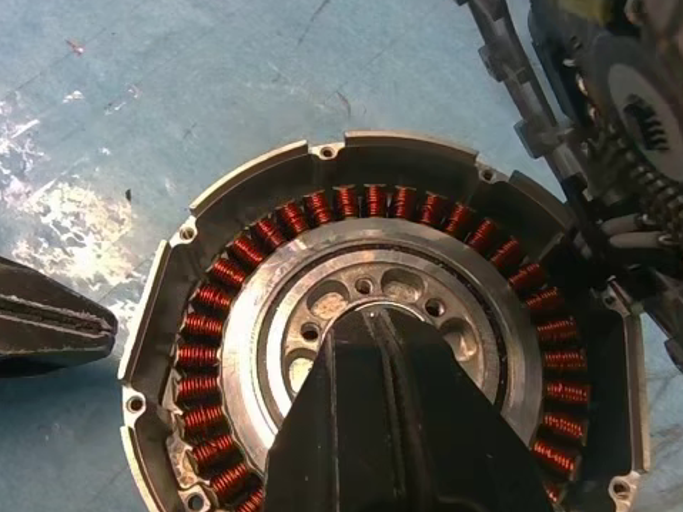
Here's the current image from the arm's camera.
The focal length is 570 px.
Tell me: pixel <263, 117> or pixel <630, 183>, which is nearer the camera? pixel <630, 183>
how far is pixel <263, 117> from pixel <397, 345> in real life 107 mm
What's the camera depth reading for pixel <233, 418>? 103 mm
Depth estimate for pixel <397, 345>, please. 81 mm
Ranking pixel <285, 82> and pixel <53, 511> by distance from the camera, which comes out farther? pixel <285, 82>
